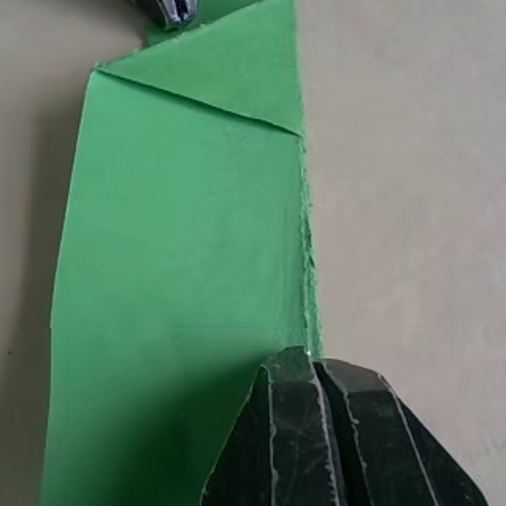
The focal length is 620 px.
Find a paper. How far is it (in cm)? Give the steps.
Position in the image: (186, 279)
Opposite edges: (61, 243), (312, 259)
Size in the image = sqrt((312 - 61)^2 + (259 - 243)^2) = 252 px
True size ≈ 4.4 cm
Distance = focal length * true size / size in the image = 620 * 4.4 / 252 = 10.8 cm
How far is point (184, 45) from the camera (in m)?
0.126
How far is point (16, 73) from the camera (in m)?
0.125
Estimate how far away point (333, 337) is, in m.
0.112
